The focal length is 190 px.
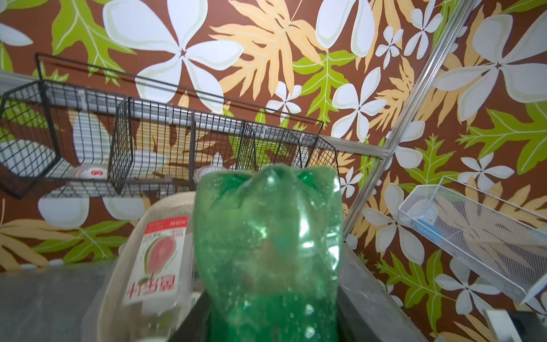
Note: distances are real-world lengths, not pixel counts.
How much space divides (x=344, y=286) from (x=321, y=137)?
1.534 feet

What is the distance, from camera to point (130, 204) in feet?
1.535

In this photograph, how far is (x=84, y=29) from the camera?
0.302 metres

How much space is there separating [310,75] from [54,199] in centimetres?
62.8

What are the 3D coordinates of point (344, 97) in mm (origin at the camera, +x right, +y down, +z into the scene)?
(212, -195, 559)

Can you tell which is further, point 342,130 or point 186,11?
point 342,130

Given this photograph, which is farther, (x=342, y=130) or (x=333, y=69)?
(x=342, y=130)

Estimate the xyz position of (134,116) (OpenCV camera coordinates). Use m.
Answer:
(-0.258, -0.091, 0.358)

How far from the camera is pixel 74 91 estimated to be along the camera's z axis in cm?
30.5

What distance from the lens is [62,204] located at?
411 mm

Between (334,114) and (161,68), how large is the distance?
44.9 centimetres

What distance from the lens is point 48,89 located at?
293 mm

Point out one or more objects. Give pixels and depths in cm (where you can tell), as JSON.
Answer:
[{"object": "watermelon-label bottle", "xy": [159, 257], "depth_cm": 21.9}, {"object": "green bottle", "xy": [269, 236]}]

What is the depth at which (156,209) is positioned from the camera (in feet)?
0.938

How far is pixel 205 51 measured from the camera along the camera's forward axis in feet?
1.235

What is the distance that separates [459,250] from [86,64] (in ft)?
2.636

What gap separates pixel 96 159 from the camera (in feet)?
1.300

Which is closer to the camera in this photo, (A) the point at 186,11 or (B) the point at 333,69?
(A) the point at 186,11
